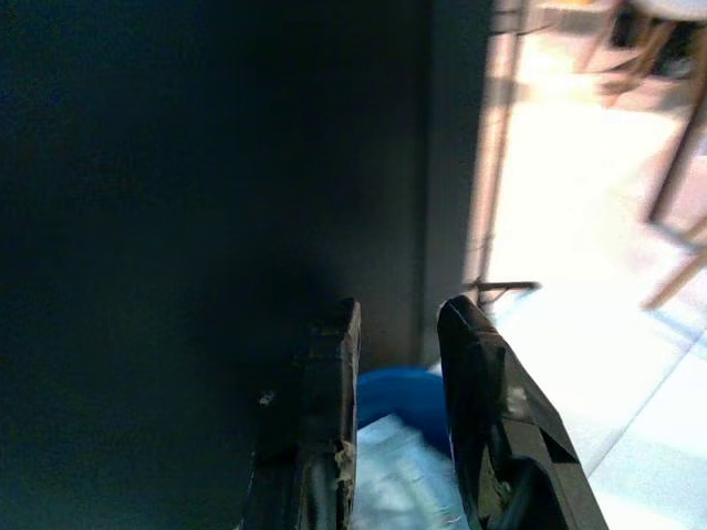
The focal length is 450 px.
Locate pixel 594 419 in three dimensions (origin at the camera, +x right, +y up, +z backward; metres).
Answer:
(0.455, -0.292, -0.849)

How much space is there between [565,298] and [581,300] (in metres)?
0.035

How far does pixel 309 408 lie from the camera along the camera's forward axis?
66mm

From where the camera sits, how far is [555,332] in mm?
1017

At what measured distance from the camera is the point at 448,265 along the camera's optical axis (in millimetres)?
834

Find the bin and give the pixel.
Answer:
[403, 387]

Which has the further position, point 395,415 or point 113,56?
point 395,415

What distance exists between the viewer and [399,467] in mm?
658

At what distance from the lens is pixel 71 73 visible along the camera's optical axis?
12.37 inches

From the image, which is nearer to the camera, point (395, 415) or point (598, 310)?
point (395, 415)

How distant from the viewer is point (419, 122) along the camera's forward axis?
1.959ft

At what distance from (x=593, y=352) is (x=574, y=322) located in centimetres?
8.7

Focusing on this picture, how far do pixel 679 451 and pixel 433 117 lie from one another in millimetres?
721

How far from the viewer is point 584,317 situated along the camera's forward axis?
3.439 ft

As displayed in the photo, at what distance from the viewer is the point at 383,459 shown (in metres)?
0.670

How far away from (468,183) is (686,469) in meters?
0.606

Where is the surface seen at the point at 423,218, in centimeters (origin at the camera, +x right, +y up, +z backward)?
(11.1, 7.4, -71.6)
